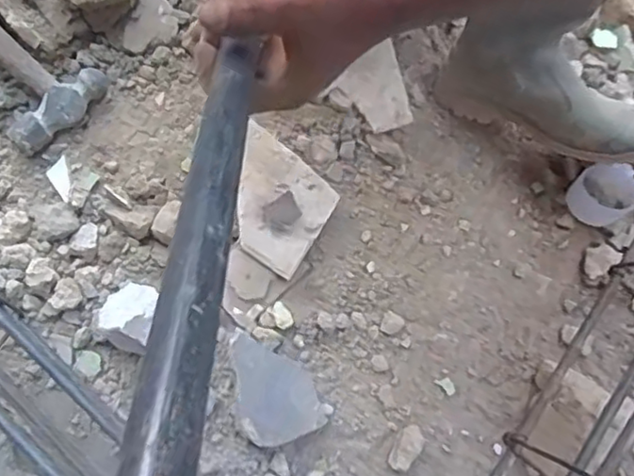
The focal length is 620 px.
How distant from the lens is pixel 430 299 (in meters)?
0.831

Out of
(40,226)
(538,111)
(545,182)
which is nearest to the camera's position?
(40,226)

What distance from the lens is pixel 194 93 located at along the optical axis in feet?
2.613

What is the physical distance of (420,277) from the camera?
83.2cm

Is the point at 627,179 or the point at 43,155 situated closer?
the point at 43,155

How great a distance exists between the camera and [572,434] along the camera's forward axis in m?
0.748

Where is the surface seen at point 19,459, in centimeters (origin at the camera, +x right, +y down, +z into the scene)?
(-25.3, 18.8, 50.8)

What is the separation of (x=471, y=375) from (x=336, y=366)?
16.7cm

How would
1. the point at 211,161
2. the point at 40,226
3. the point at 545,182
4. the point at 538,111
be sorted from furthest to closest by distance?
1. the point at 545,182
2. the point at 538,111
3. the point at 40,226
4. the point at 211,161

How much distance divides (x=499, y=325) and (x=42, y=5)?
0.715 meters

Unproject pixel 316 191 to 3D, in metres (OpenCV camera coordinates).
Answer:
(-0.006, -0.060, 0.804)

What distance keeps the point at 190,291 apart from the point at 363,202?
60.1 centimetres

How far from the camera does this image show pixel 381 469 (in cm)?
76.4

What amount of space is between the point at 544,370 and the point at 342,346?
251 millimetres

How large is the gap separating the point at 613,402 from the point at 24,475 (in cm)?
52.2

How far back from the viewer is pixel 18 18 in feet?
2.446

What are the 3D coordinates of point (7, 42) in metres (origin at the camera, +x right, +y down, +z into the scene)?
(-0.420, -0.265, 0.772)

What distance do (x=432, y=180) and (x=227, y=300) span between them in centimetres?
31.9

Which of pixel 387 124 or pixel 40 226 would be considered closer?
pixel 40 226

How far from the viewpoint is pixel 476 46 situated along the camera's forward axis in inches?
30.93

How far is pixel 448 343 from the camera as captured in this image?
825mm

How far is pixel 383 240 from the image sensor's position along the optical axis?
0.833m

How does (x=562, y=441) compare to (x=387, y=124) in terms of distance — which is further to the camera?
(x=387, y=124)
